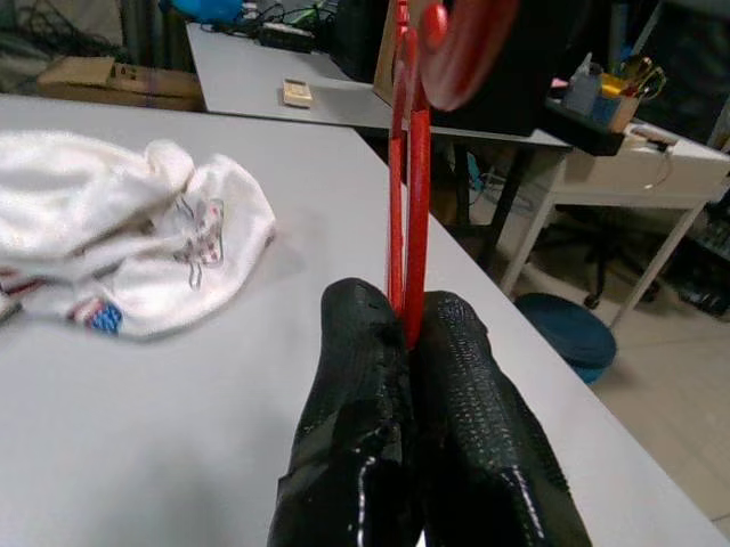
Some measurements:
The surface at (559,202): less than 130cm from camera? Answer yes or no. yes
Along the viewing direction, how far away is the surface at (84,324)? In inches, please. Depth: 10.9in.
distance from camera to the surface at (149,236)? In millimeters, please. Looks like 311mm.
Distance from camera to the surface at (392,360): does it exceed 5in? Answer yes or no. no
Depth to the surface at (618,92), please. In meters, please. It's roughly 0.925m from the lens.
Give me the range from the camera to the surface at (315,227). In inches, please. Approximately 17.2in.
